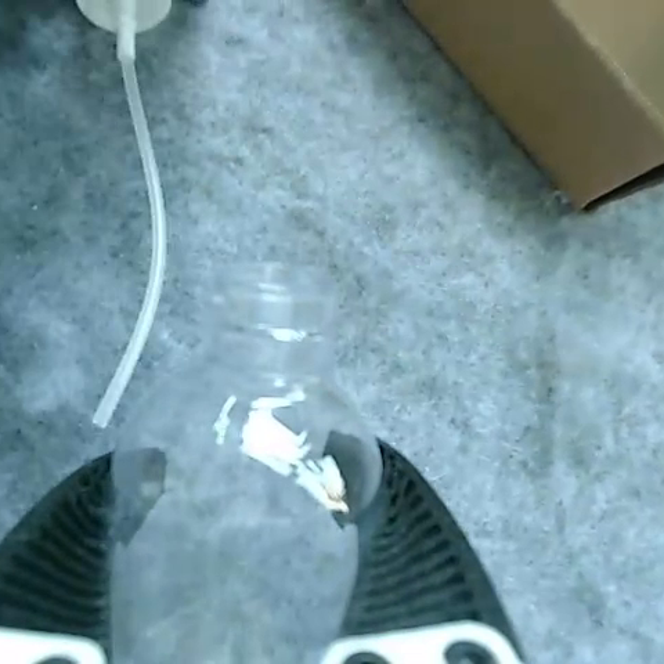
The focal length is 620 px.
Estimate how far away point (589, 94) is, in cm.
15.2
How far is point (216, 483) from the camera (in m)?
0.104
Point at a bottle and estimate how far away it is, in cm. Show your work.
Location: (245, 462)
Opposite edges: (112, 464), (381, 464)
Apparent span = 381 - 112 = 269 px
Actual span ≈ 4.8 cm
Depth = focal length · actual span / apparent span = 620 · 4.8 / 269 = 11.1 cm
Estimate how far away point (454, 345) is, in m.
0.167
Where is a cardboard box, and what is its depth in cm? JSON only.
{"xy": [587, 76], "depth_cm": 14.9}
